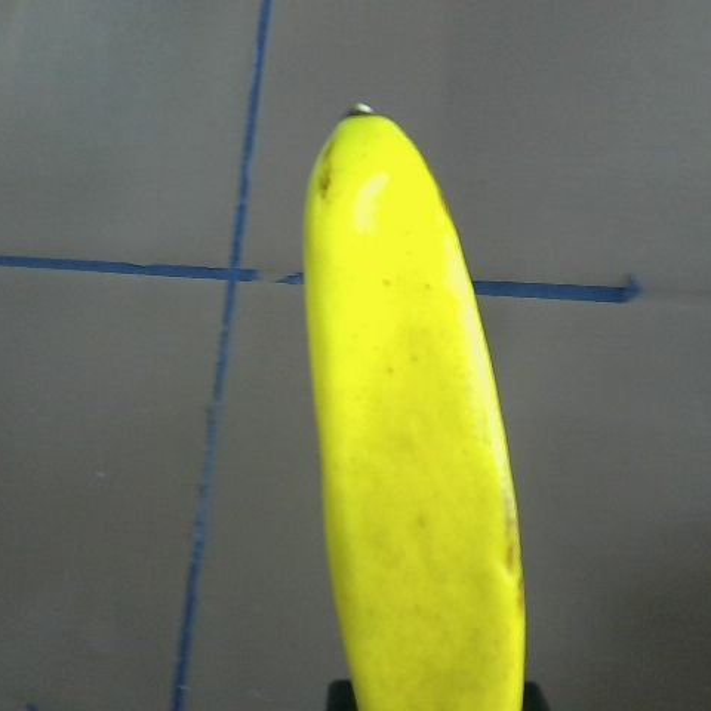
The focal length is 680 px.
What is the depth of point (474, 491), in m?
0.122
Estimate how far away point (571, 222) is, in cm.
45.2
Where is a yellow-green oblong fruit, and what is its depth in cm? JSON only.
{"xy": [421, 526], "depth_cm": 12.1}
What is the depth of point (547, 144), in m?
0.464
